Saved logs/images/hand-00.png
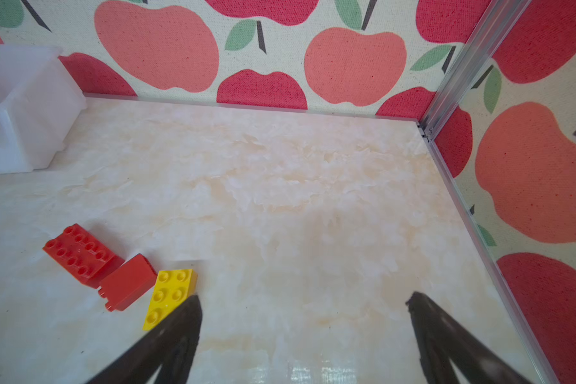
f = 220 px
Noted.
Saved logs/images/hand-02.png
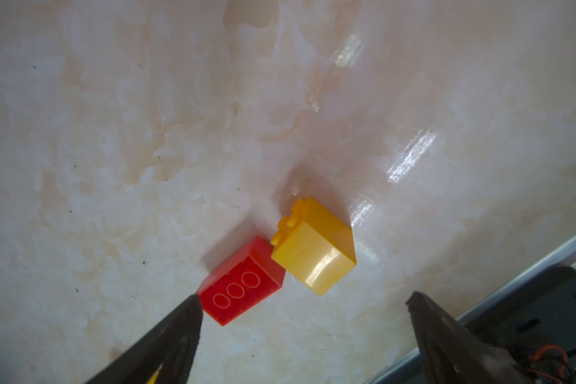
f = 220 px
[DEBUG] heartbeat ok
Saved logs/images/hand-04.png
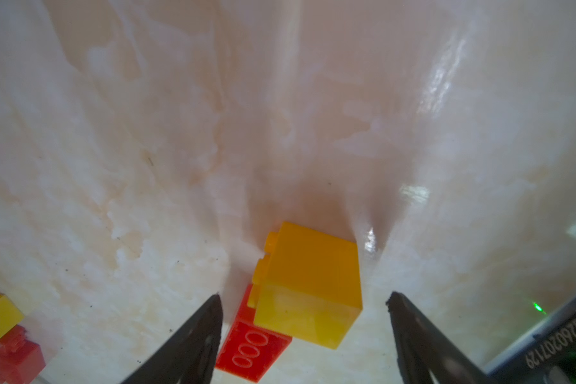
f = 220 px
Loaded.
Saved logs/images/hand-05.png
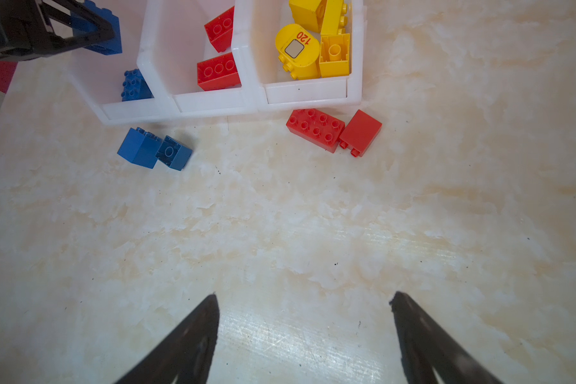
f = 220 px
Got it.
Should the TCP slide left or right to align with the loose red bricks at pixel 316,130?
right
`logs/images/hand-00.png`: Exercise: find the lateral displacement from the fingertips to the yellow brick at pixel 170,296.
left: 127 millimeters
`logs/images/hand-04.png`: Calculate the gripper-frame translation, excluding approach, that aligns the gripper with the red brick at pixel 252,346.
left: 30 millimeters, then down: 44 millimeters
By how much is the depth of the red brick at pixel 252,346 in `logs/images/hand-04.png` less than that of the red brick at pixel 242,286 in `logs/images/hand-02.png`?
24 millimeters
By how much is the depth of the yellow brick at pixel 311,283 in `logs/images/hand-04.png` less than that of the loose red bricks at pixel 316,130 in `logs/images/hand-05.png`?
167 millimeters
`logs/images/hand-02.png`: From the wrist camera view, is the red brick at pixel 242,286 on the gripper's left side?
yes
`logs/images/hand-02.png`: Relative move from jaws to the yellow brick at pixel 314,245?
right: 5 millimeters, then up: 9 millimeters, then forward: 29 millimeters
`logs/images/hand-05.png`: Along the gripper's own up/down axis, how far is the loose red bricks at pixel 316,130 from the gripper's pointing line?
up: 31 millimeters
